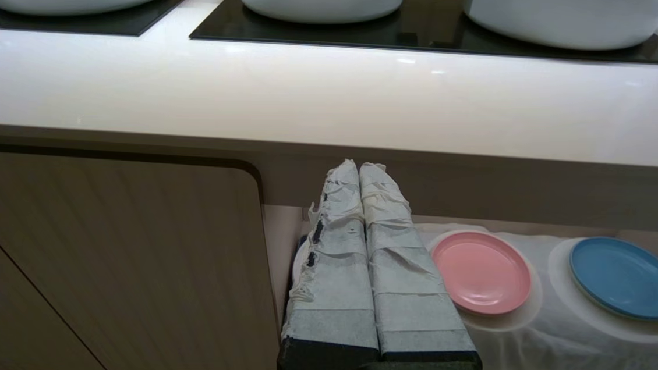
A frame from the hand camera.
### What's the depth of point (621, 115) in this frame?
48.0 cm

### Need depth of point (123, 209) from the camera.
49.0 cm

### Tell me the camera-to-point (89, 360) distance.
80.9 cm

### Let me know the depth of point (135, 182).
46.0 cm

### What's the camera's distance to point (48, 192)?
48.2 cm

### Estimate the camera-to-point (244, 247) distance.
52.1 cm

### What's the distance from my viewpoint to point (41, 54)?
56.7 cm

